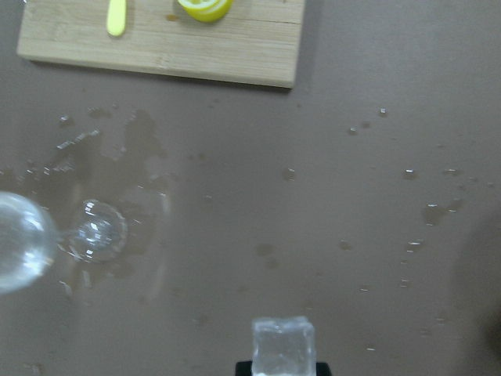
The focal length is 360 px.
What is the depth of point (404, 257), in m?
0.366
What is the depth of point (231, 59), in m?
0.390
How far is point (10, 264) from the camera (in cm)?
25.9
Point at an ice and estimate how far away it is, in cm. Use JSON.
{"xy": [284, 341], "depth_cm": 14.0}
